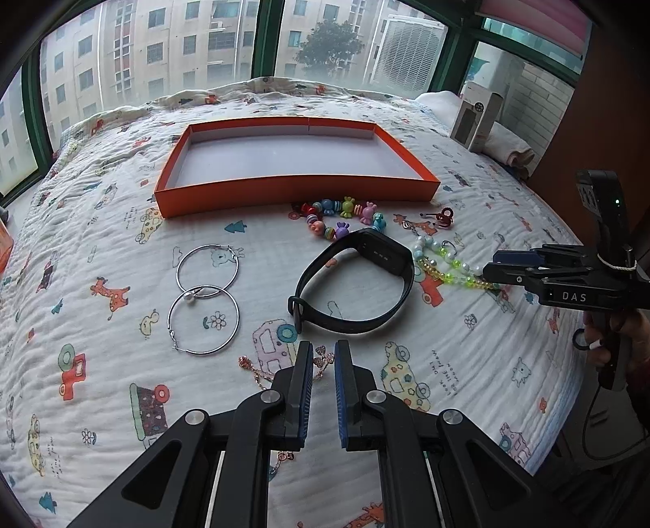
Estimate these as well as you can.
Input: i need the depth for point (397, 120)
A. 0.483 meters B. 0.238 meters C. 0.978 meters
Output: A
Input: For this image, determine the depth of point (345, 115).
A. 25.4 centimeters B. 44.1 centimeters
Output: B
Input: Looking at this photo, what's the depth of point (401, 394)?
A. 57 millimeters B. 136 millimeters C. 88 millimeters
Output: B
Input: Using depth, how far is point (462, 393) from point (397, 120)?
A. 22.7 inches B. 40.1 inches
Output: A
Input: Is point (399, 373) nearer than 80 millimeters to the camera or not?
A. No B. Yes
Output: A
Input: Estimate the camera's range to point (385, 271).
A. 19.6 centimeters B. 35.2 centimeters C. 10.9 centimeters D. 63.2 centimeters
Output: A
